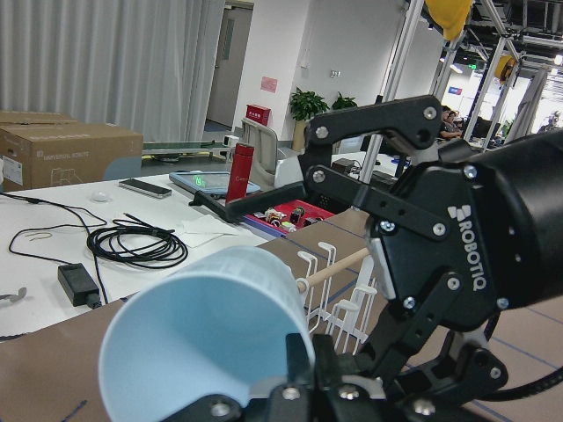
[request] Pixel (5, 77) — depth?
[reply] 118.2 in.
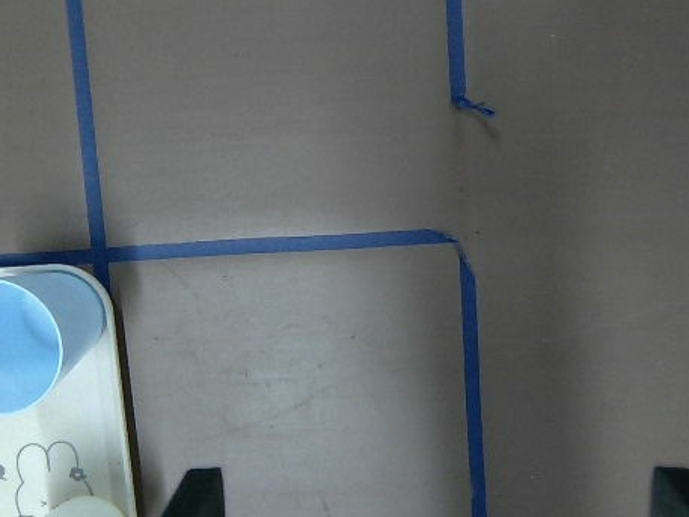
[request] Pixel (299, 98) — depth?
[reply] 17.5 in.
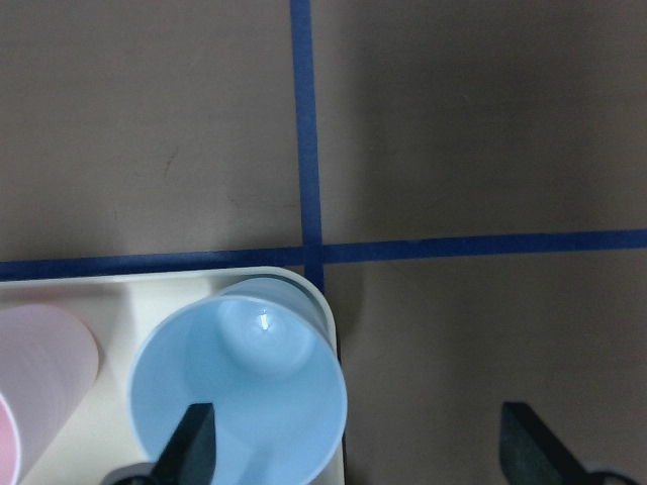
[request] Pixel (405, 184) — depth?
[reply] 9.3 in.
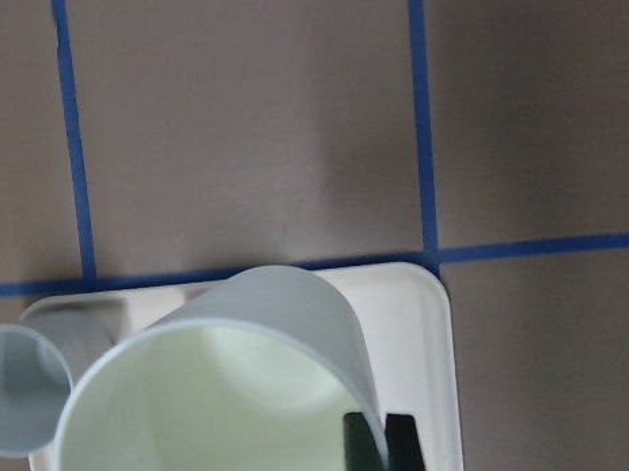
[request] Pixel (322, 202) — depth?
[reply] 16.9 in.
